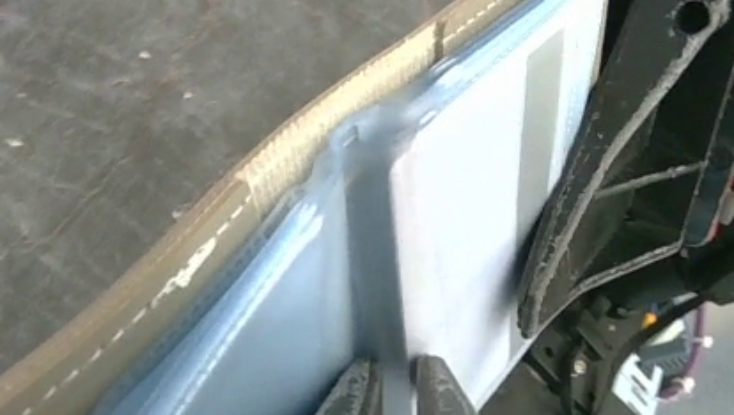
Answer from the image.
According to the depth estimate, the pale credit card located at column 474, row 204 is 5.3 inches from the camera.
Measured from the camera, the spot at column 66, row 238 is 11.4 inches away.
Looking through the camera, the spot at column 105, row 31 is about 13.1 inches away.
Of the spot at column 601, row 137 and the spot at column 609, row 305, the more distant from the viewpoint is the spot at column 609, row 305.
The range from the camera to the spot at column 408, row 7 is 18.2 inches.
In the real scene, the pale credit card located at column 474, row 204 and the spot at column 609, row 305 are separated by 13.6 inches, point to point.
